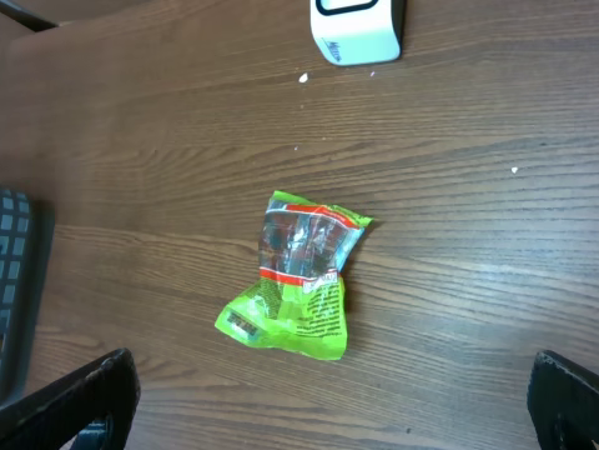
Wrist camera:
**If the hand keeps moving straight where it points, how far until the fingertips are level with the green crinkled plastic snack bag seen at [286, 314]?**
approximately 26 centimetres

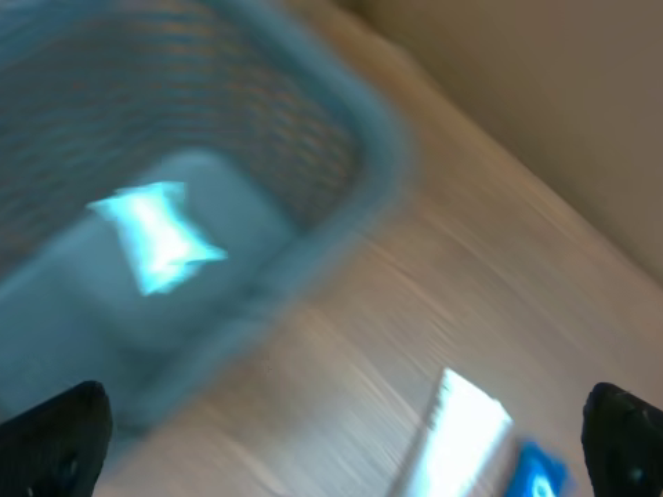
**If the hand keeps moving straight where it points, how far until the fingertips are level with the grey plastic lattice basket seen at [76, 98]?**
approximately 36 centimetres

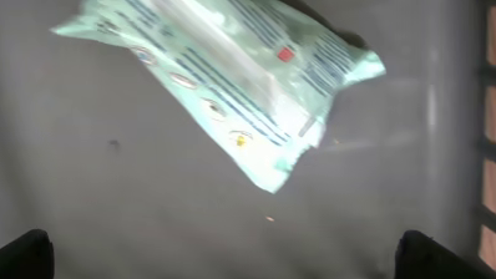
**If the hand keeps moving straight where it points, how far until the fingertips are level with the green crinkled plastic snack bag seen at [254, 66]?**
approximately 9 centimetres

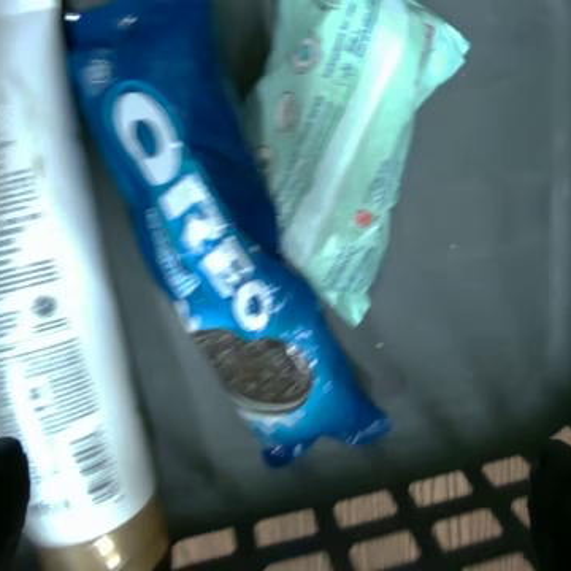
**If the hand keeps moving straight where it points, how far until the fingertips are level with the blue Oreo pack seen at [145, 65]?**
approximately 10 centimetres

